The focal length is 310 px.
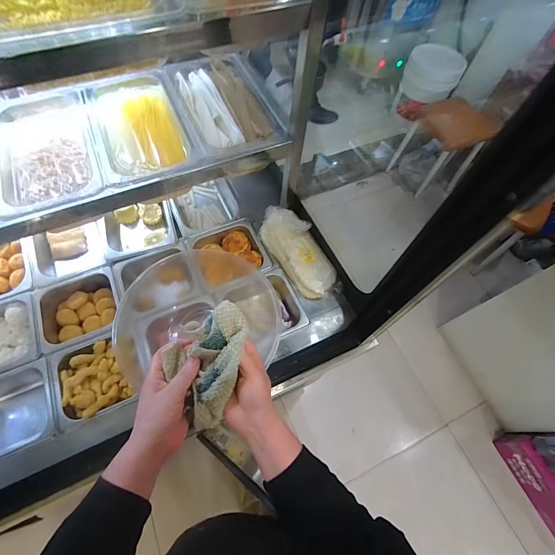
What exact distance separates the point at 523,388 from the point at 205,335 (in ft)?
4.528

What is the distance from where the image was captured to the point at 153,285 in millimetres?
766

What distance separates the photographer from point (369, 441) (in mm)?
1296

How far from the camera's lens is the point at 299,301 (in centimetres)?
71.7

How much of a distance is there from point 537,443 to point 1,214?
5.396ft

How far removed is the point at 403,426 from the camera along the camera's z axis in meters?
1.331

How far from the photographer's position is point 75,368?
626 millimetres

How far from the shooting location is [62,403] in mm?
582

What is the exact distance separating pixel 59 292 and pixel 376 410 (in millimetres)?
1232

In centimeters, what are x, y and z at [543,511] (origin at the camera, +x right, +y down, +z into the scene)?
(98.1, 86.6, 120.0)

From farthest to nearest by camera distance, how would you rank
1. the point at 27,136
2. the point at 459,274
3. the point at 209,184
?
1. the point at 459,274
2. the point at 209,184
3. the point at 27,136

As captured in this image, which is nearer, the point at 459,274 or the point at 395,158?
the point at 459,274

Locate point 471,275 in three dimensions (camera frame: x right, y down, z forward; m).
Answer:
(1.009, -0.011, 1.659)

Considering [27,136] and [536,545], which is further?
[536,545]

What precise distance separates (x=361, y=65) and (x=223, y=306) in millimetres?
2214

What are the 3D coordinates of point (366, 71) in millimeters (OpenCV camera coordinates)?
(566, -1312, 1993)

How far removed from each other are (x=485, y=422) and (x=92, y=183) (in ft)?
5.278

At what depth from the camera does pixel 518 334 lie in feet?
3.887

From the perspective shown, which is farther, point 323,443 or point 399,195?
point 399,195

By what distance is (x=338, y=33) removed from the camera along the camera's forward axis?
1962 millimetres

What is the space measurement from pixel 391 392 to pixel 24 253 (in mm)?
1379

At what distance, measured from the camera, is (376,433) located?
4.301 ft

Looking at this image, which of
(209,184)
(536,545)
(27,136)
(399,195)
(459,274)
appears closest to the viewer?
(27,136)
